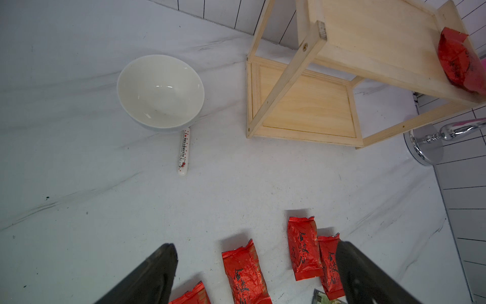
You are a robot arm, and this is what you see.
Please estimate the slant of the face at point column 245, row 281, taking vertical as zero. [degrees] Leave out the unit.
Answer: 88
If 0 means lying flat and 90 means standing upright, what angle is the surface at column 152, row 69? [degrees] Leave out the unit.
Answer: 62
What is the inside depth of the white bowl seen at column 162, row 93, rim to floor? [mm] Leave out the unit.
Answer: 56
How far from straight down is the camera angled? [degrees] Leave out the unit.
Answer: 23
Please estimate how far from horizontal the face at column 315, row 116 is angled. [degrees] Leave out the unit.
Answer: 1
